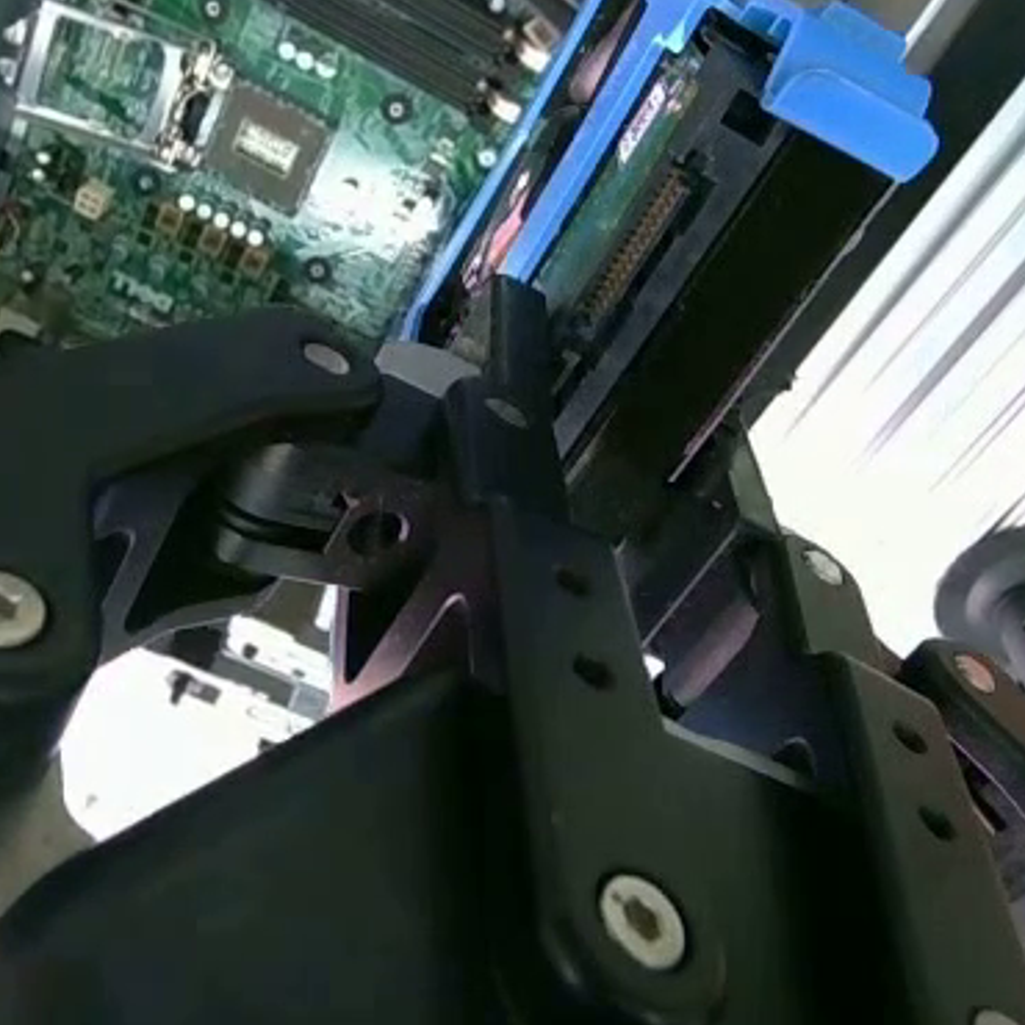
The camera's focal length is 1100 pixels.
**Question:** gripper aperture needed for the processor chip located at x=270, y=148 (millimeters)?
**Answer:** 41 millimeters.

